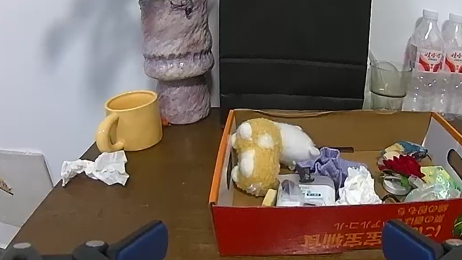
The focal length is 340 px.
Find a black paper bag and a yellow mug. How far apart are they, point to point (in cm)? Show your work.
Black paper bag: at (293, 13), depth ≈ 53.0 cm
Yellow mug: at (133, 123), depth ≈ 51.4 cm
Offset across the image ≈ 31.8 cm
Depth offset = 53.0 − 51.4 = 1.6 cm
Straight-line distance = √(offset across the image² + depth offset²) = √(31.8² + 1.6²) = 31.8 cm
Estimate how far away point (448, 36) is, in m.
0.601
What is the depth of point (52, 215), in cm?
38.1
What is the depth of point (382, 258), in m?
0.335
